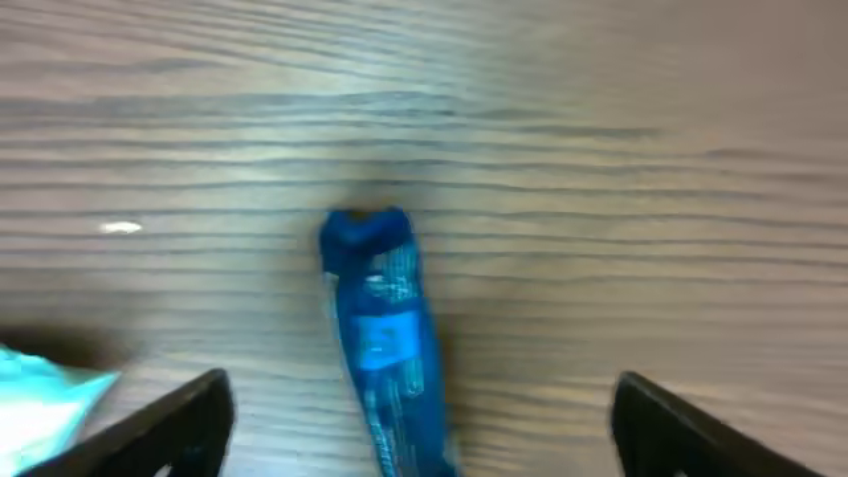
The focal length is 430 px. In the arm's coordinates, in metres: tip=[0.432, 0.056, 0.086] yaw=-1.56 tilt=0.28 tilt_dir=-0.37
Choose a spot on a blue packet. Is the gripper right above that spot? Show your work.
Blue packet: at (380, 316)
Where the gripper would land: (402, 307)
Error right in the picture ≈ -0.008 m
Error up in the picture ≈ -0.003 m
Picture right, in the arm's axes = (cos(yaw), sin(yaw)) = (cos(-1.56), sin(-1.56)) = (0.011, -1.000)
Picture up, in the arm's axes = (-sin(yaw), cos(yaw)) = (1.000, 0.011)
Move = error right × picture right + error up × picture up = -0.008 × (0.011, -1.000) + (-0.003) × (1.000, 0.011) = (-0.003, 0.008) m
Goal = tip + move = (0.432, 0.056) + (-0.003, 0.008) = (0.429, 0.064) m
Length of the move = √((-0.003)² + 0.008²) = 0.009 m
Lined up (within 0.02 m)? 0.009 < 0.02, so yes
